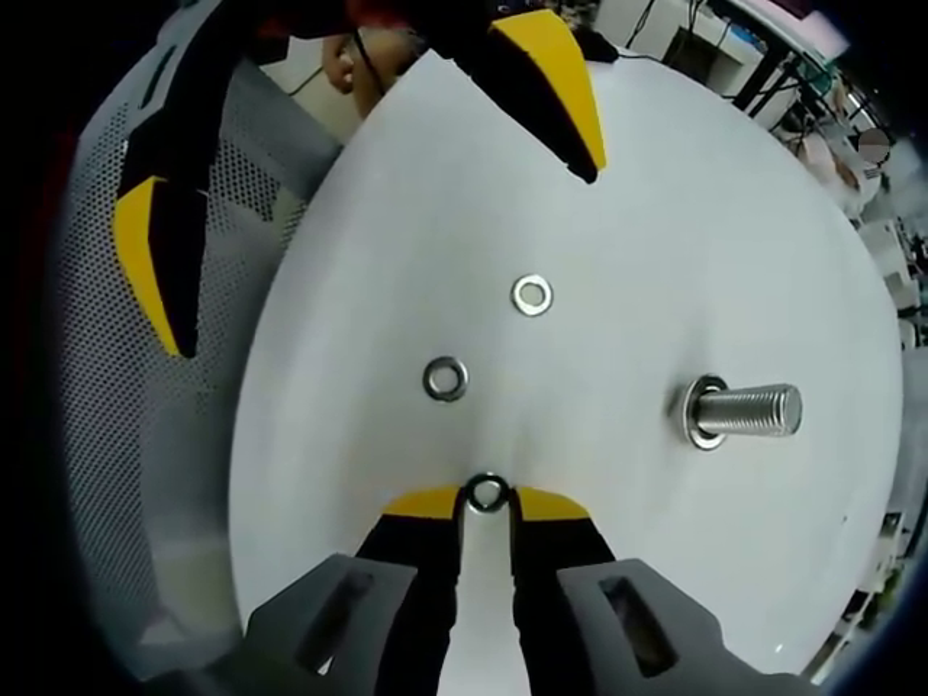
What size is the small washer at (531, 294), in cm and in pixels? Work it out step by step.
True span ≈ 1.9 cm
Endpoints: (523, 278), (541, 314)
Span in pixels = √((541 − 523)² + (314 − 278)²) = 40 px
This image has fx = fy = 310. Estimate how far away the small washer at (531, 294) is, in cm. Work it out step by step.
Distance from the camera = focal length × true span ÷ span in pixels = 310 × 1.9 ÷ 40 = 14.7 cm
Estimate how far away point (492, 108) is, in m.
0.160
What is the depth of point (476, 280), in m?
0.139
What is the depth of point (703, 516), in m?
0.119
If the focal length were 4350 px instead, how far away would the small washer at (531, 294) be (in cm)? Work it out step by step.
Distance from the camera = focal length × true span ÷ span in pixels = 4350 × 1.9 ÷ 40 = 206.6 cm
